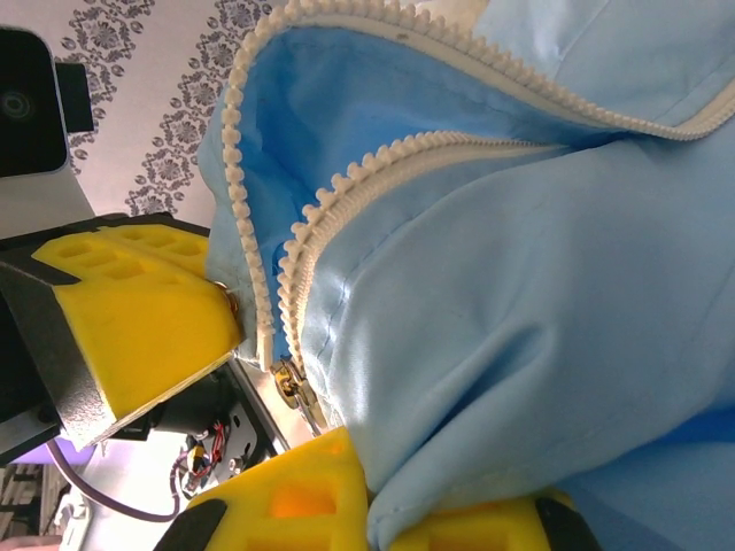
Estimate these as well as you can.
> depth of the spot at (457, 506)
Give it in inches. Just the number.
2.4
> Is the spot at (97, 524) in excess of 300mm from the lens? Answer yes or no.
yes
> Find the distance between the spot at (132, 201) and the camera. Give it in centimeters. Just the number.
64.3
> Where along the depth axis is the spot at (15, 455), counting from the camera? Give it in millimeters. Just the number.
140
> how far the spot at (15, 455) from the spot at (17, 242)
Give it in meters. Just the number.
0.066
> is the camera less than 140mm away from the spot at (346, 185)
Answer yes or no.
yes
